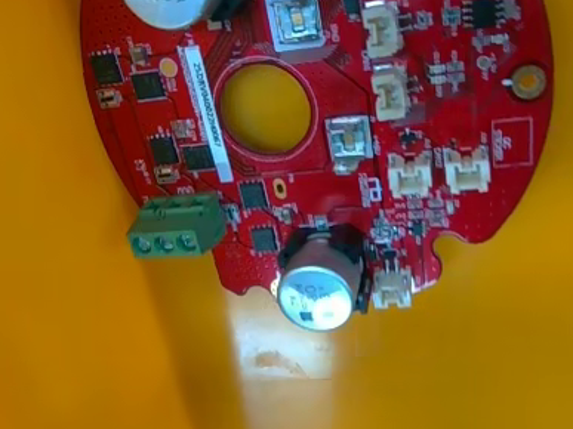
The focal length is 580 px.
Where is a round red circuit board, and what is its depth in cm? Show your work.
Pixel: (317, 70)
Edge pixels: (94, 118), (546, 19)
Span in the image = √((546 - 94)² + (118 - 19)²) = 463 px
Actual span ≈ 9.1 cm
Distance = focal length · actual span / span in the image = 580 · 9.1 / 463 = 11.4 cm
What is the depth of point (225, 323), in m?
0.149
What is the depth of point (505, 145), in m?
0.112
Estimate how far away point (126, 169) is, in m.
0.127
